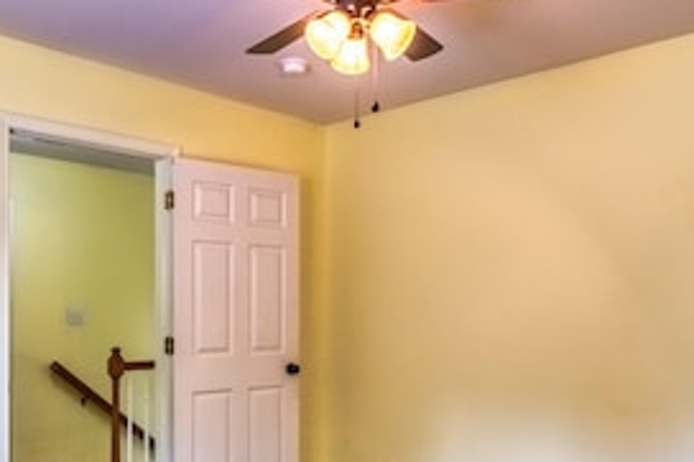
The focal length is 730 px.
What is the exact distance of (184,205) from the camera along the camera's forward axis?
3760mm

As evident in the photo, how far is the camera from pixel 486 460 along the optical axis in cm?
368

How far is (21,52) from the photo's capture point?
323cm

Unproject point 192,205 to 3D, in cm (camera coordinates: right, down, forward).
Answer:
(-80, -12, 379)

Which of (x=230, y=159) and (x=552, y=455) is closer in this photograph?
(x=552, y=455)

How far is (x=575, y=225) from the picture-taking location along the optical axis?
3.51 meters

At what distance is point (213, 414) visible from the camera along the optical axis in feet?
12.3

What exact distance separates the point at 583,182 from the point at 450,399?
1.30 metres

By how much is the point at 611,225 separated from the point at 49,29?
2.58 meters

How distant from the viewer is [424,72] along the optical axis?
3710mm

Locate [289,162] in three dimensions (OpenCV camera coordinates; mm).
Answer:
(-351, -389, 4434)

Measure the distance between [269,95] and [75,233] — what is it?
7.54 feet

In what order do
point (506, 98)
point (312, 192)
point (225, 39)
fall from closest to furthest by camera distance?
point (225, 39), point (506, 98), point (312, 192)

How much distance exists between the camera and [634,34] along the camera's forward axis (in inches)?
128

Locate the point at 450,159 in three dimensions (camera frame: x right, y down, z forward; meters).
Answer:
(0.55, -0.36, 4.04)

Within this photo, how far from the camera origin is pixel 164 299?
369cm

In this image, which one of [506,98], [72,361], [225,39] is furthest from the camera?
[72,361]

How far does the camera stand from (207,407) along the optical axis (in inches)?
147

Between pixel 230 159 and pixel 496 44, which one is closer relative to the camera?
pixel 496 44

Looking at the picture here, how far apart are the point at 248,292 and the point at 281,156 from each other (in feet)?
2.89

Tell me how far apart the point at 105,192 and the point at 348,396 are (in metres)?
2.57

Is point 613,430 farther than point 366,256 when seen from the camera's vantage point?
No

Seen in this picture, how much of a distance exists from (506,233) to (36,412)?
3.69 meters
